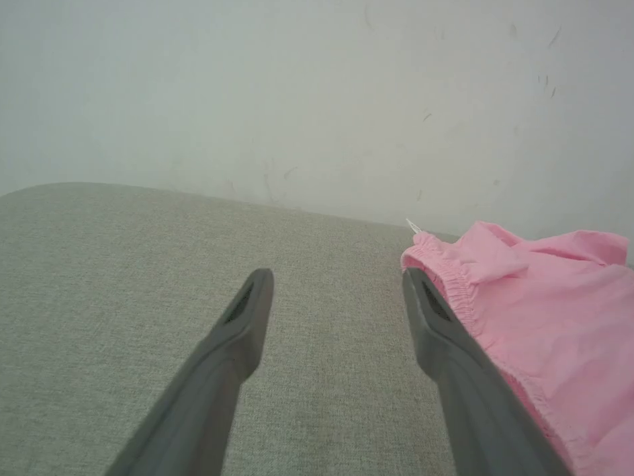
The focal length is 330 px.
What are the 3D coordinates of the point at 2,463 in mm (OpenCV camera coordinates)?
(-147, 105, 161)

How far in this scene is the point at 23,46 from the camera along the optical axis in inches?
18.84

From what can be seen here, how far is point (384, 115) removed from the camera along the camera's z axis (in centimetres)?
50.1

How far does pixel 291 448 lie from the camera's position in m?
0.175

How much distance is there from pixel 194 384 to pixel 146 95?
551 mm

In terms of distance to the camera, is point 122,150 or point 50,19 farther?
point 122,150

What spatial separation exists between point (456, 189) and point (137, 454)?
585mm

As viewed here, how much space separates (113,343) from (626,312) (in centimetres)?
39.5

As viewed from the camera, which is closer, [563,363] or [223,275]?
[563,363]

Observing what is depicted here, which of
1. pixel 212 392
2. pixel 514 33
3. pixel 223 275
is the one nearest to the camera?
pixel 212 392

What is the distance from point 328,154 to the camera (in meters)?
0.542

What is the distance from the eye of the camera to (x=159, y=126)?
53.3 cm

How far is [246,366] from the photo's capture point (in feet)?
0.272

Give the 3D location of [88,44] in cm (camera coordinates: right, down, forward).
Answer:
(-31.6, -26.9, 47.4)

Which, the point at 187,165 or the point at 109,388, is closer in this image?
the point at 109,388

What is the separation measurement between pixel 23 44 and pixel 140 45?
0.552 feet

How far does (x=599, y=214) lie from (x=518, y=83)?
0.318 metres

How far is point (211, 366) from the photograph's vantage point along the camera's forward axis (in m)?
0.072

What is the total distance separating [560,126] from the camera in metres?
0.489

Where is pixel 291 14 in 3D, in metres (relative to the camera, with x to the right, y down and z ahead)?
(-0.034, -0.296, 0.438)

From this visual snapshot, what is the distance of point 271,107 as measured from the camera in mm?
507

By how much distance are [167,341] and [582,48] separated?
2.022 feet

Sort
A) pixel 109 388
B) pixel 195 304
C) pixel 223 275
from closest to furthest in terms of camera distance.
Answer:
pixel 109 388 < pixel 195 304 < pixel 223 275
